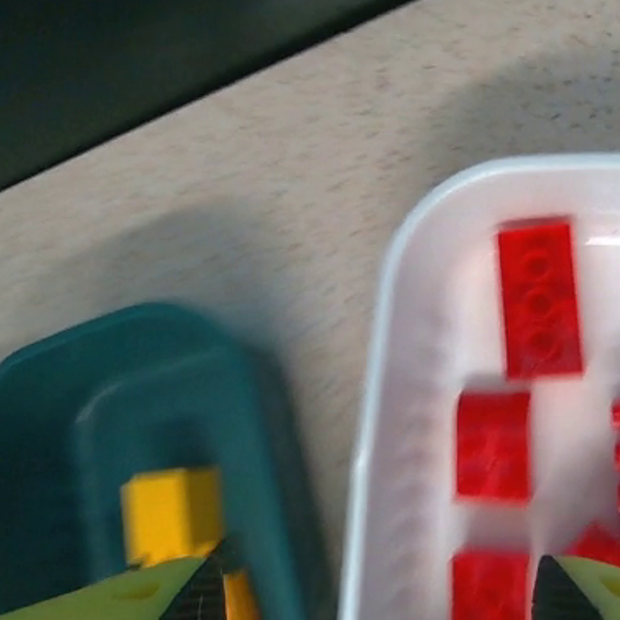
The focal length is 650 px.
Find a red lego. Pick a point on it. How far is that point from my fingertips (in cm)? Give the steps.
Where the fingertips would meet: pixel (378, 589), depth ≈ 9.3 cm
Red lego: pixel (536, 260), depth ≈ 26.8 cm
Ahead = object depth − fingertip depth = 26.8 − 9.3 = 17.5 cm
Right of the fingertips ≈ 6.8 cm
Down from the fingertips ≈ -7.2 cm
Straight-line distance = √(ahead² + right² + down²) = √(17.5² + 6.8² + (-7.2)²) = 20.1 cm
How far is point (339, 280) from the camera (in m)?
0.33
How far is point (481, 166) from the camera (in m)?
0.24
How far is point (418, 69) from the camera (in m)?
0.32
